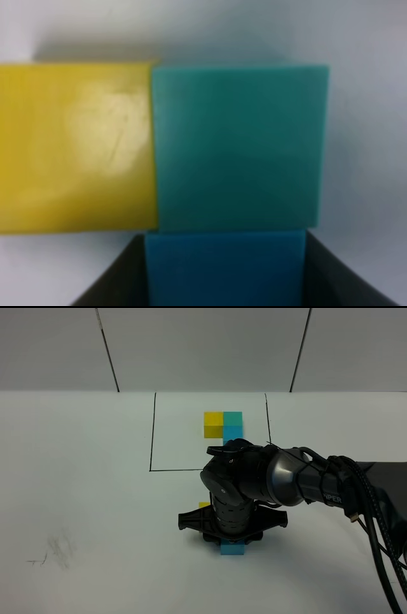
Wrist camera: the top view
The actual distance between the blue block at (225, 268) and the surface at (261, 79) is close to 4.9 cm.
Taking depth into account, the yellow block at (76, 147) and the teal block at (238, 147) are 3.7 cm apart.
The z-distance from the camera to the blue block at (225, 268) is 10.1 cm.
